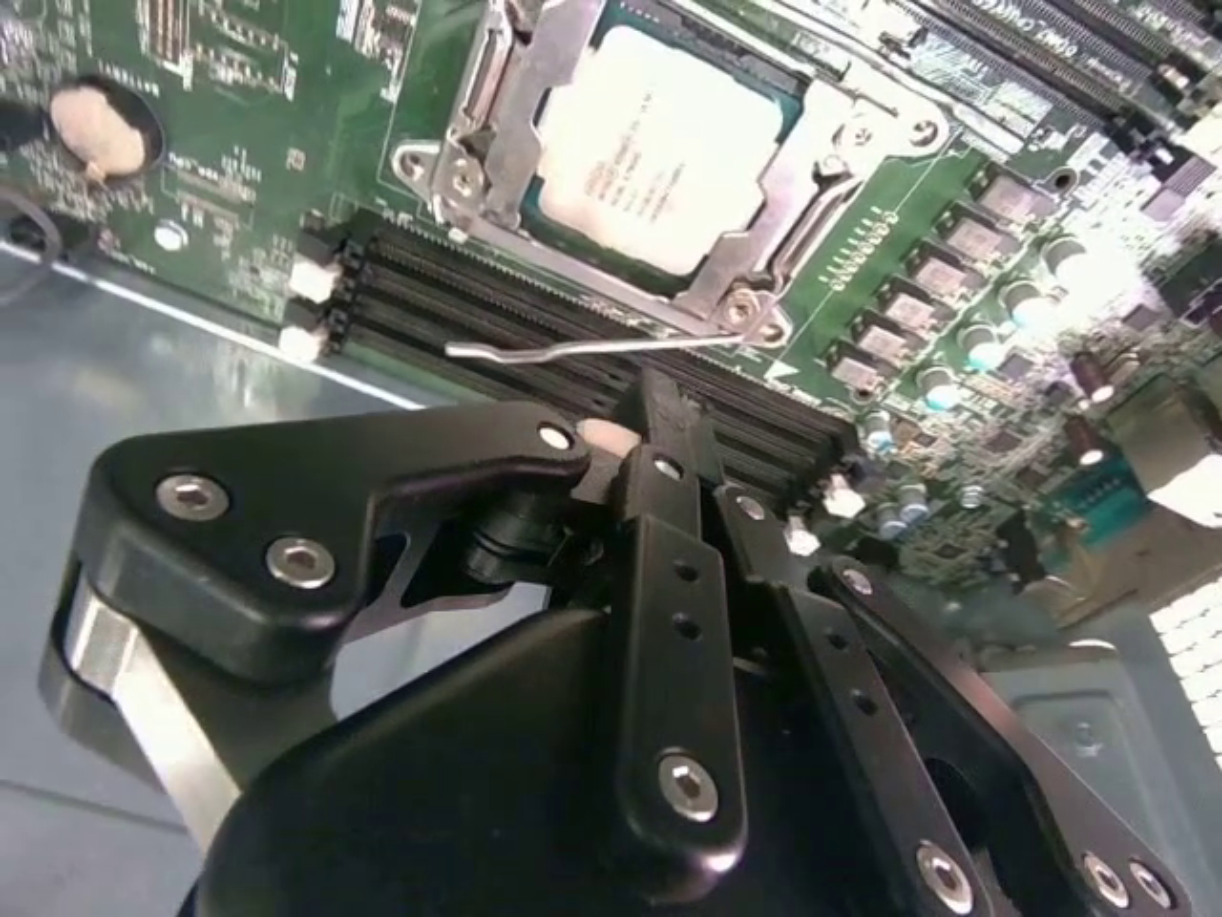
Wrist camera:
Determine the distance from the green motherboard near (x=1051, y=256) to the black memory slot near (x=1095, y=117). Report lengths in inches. About 1.2 inches.
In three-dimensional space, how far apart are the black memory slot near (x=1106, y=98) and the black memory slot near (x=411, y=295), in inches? roughly 6.2 inches
